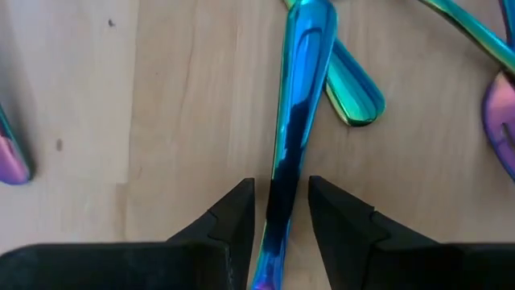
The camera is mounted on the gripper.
The left/right displacement of the blue handle located at [294, 105] relative to the tool tip is 0.3 cm right.
